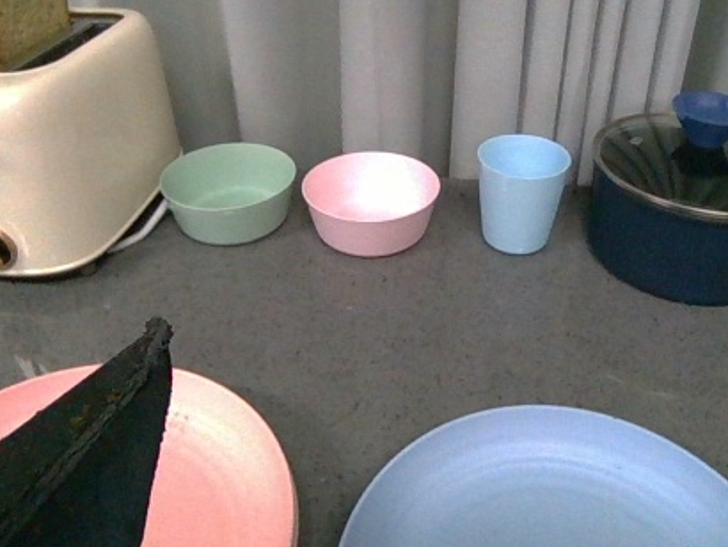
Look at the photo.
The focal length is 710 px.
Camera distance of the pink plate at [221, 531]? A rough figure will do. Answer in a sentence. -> The camera sees the pink plate at [221, 531] at a depth of 0.37 meters.
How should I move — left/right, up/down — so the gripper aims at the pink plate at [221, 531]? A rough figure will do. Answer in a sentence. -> Lining the jaws up with the pink plate at [221, 531] requires a translation of 0.10 meters left and 0.27 meters down.
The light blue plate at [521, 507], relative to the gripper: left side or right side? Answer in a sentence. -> To grasp the light blue plate at [521, 507], the jaws have to slide right.
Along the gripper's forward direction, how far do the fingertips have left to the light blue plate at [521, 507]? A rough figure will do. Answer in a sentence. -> The gripper's remaining advance to be level with the light blue plate at [521, 507] is 0.17 meters.
